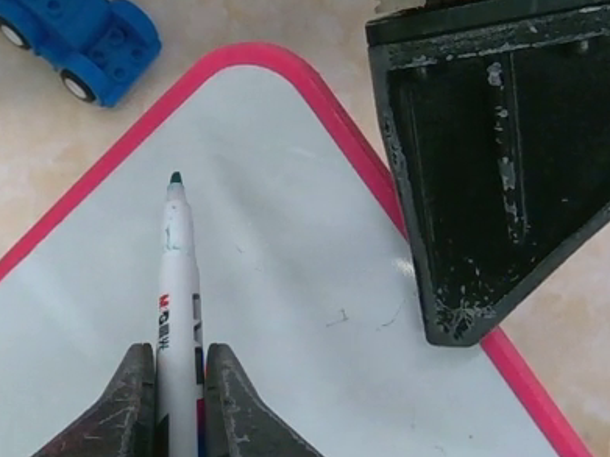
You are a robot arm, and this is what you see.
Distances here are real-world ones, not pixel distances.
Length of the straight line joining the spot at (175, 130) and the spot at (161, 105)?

0.9 centimeters

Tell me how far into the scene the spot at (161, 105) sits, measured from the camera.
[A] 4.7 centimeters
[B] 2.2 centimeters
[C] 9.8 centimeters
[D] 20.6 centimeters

D

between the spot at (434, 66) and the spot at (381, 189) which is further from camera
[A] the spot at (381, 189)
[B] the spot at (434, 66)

A

